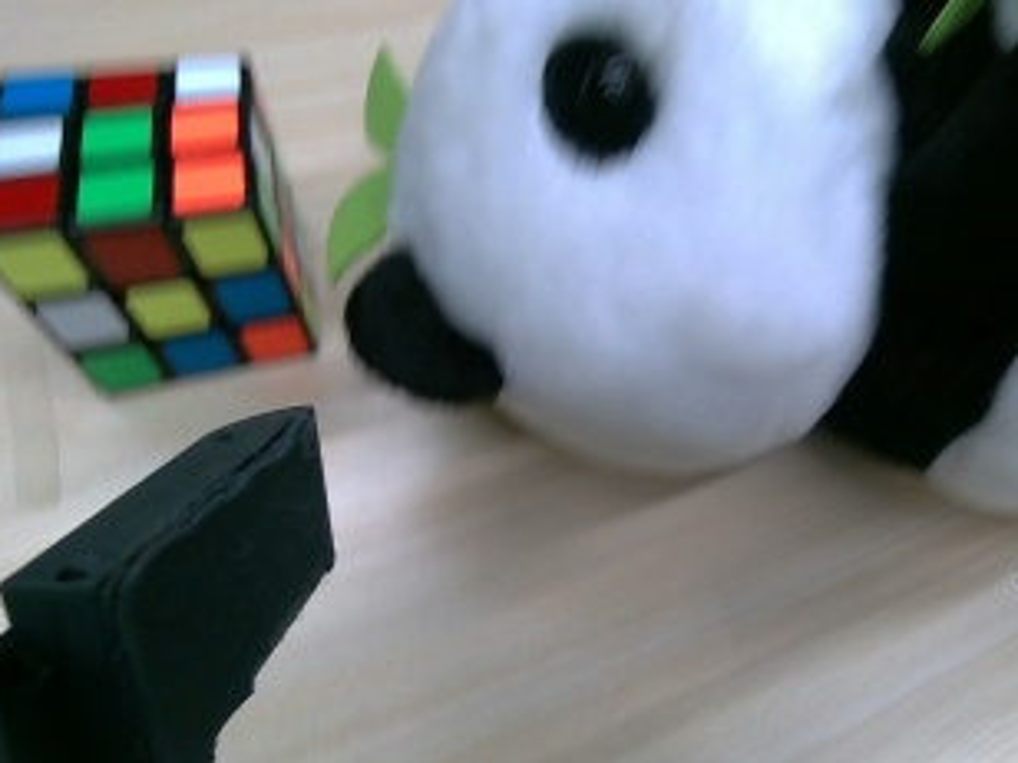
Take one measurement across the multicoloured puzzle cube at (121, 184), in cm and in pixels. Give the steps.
True span ≈ 7.5 cm
Endpoints: (99, 75), (162, 382)
Span in pixels = √((162 - 99)² + (382 - 75)²) = 313 px
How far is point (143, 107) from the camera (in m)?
0.17
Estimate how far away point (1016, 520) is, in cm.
19.2
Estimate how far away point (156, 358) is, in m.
0.18
